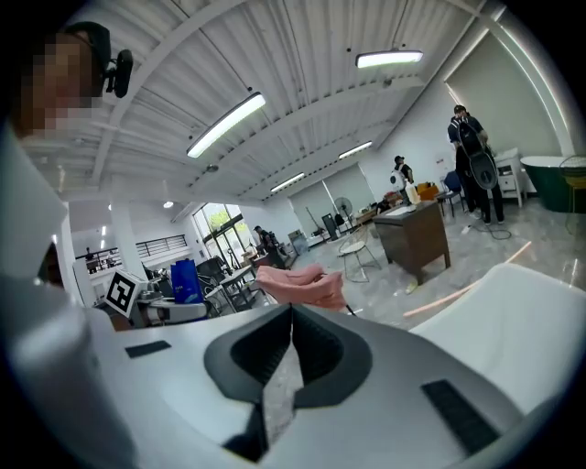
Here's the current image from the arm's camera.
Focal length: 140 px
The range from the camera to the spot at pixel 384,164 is 443 cm.
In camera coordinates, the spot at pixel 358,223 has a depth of 533 cm.
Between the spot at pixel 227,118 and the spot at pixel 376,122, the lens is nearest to the spot at pixel 227,118.
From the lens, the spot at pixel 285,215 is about 512 cm away.
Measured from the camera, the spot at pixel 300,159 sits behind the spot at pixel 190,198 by 145 cm.
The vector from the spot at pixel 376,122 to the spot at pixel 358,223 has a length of 369 cm.
